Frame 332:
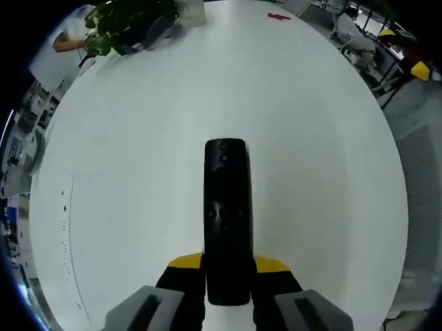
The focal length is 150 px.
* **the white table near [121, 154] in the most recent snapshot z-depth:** 6.5 inches
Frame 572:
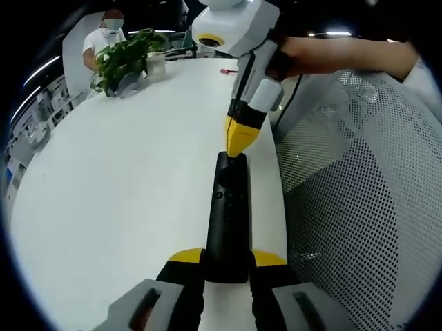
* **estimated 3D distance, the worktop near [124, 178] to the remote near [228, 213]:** 6.1 inches
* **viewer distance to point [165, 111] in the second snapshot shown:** 11.2 inches
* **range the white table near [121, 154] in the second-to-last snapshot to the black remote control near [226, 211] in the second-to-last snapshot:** 6.0 inches
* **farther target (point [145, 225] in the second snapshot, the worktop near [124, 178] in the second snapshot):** The worktop near [124, 178] in the second snapshot
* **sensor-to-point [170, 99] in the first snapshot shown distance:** 7.3 inches
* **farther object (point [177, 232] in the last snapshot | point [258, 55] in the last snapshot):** Point [177, 232] in the last snapshot
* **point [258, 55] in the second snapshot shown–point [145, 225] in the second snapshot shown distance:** 8.0 inches
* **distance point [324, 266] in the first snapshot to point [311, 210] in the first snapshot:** 2.5 inches
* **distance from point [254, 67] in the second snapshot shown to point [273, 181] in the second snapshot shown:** 5.3 inches
